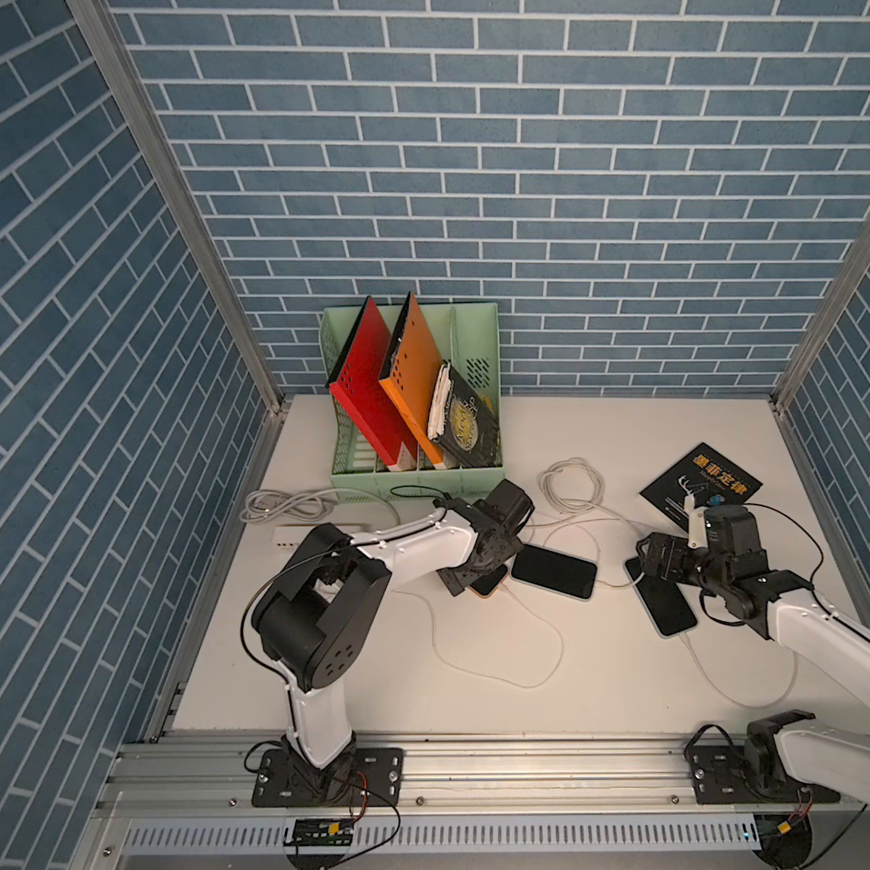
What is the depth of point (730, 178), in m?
0.889
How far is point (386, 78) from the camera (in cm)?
77.5
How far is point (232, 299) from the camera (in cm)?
104.2
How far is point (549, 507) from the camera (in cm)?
104.8
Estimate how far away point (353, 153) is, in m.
0.854
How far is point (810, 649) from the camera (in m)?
0.565
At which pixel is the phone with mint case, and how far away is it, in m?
(565, 572), 0.951 m
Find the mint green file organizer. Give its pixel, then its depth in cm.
(467, 337), 106.8 cm
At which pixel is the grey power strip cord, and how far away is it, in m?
(261, 504), 1.016 m
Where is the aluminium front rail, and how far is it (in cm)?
(240, 781), 74.6 cm
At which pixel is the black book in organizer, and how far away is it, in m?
(462, 420), 0.985 m
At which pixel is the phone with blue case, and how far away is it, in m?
(664, 602), 0.916 m
